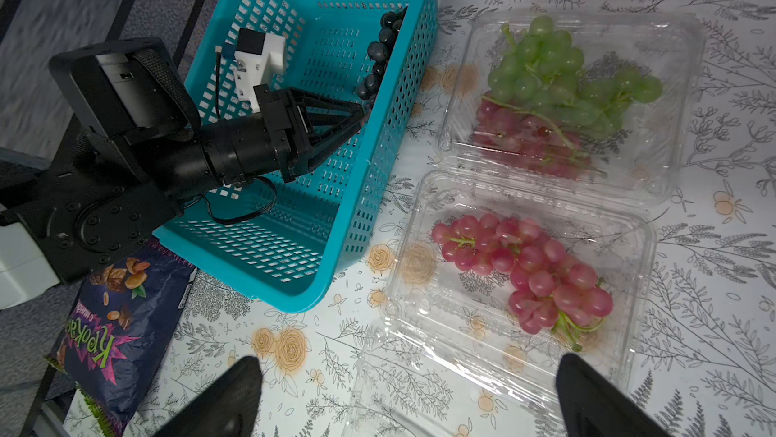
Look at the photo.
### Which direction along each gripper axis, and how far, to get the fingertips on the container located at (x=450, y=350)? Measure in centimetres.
4.1 cm right / 15.4 cm down / 13.1 cm forward

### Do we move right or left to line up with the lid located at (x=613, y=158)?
right

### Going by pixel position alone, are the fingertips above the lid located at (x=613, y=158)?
no

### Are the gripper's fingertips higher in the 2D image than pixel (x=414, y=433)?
yes

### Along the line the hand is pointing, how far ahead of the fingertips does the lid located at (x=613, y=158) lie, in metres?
approx. 0.193 m

